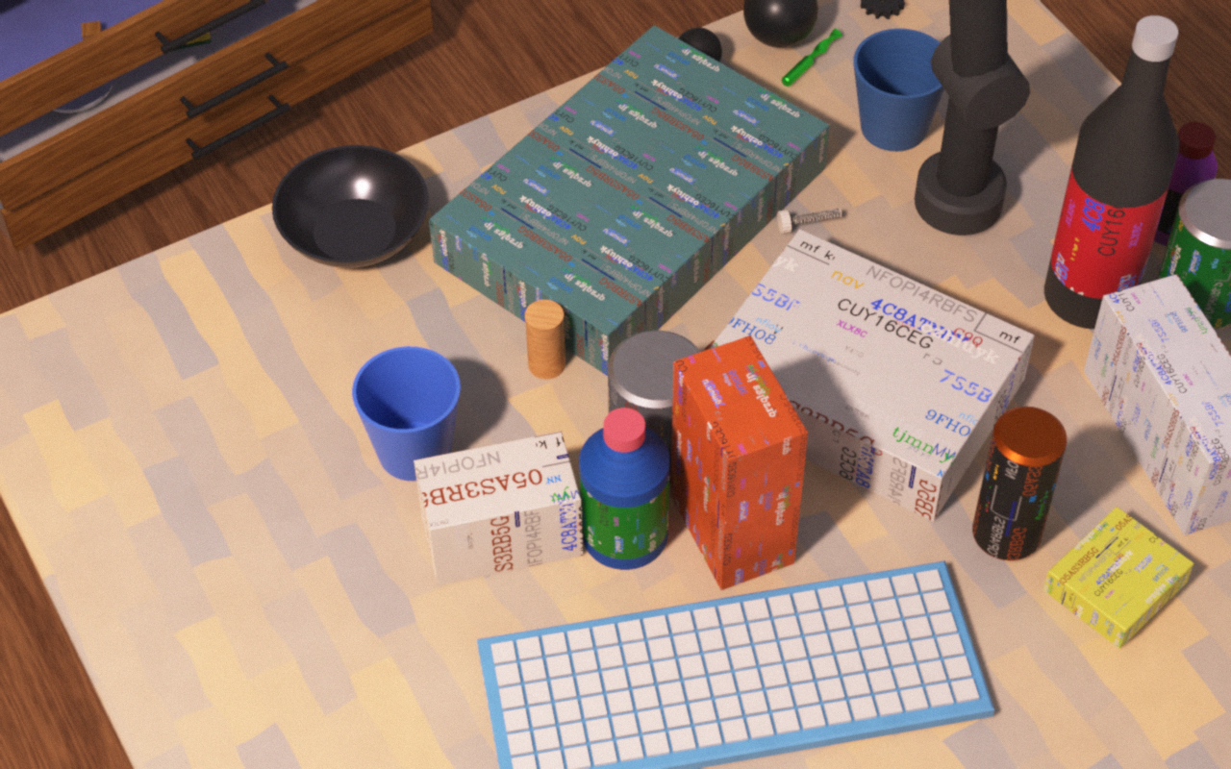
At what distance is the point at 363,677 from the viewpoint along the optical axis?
64.57 inches

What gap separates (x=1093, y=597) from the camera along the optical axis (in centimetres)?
164.4

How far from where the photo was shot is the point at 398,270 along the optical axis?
1875mm

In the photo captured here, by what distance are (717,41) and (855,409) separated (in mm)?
438

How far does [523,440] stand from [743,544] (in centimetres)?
18.3

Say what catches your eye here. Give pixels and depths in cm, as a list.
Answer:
- cylinder [545, 339]: 176.3 cm

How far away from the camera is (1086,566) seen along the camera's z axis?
1.660m

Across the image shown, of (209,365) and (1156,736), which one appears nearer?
(1156,736)

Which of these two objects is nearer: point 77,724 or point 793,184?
point 793,184

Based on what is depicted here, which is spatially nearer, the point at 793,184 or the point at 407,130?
the point at 793,184

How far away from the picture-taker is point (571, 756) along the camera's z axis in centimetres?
158.1

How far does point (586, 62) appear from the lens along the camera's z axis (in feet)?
10.671

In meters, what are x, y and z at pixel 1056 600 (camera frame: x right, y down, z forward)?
(0.332, 0.162, 1.674)

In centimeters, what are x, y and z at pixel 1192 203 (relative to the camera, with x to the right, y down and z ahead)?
(45.8, -14.4, 176.8)

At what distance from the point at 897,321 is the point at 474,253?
1.143 ft

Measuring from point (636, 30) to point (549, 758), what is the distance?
6.193ft

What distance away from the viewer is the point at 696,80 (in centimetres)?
192.9

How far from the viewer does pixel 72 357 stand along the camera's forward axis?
1822mm
